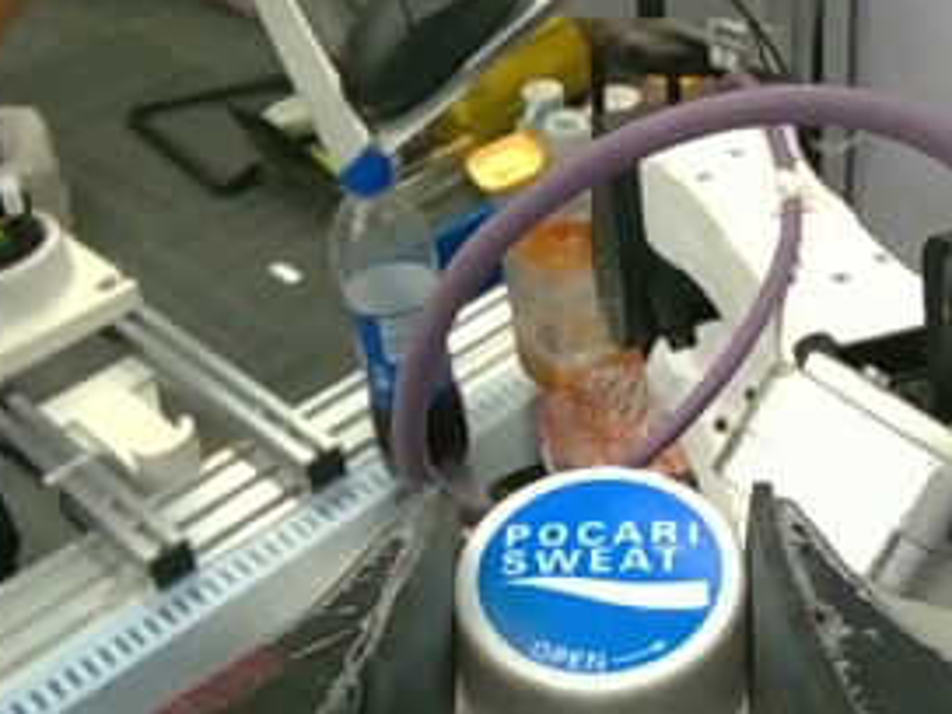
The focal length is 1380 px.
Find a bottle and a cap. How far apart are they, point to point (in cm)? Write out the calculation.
Bottle: pixel (379, 239), depth ≈ 82.6 cm
Cap: pixel (551, 579), depth ≈ 11.4 cm
Offset across the image ≈ 17.2 cm
Depth offset = 82.6 - 11.4 = 71.2 cm
Total distance = sqrt(offset across the image^2 + depth offset^2) = sqrt(17.2^2 + 71.2^2) = 73.2 cm
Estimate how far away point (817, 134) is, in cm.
82.8
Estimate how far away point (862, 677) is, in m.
0.093
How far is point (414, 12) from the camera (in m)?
0.636
